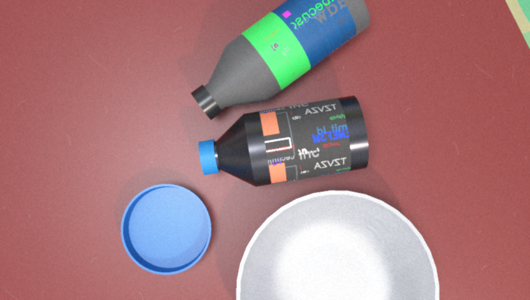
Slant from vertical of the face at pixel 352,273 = 90°
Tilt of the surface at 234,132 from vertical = 39°
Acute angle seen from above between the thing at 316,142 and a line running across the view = 10°
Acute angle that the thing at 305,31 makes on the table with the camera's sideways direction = 36°
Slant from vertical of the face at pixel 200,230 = 90°
